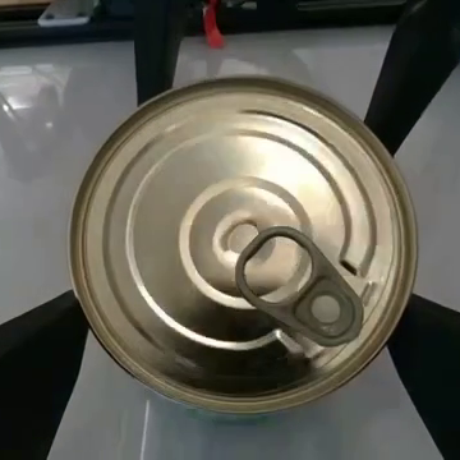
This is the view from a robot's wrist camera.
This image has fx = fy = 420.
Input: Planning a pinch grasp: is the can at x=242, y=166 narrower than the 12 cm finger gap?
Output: yep
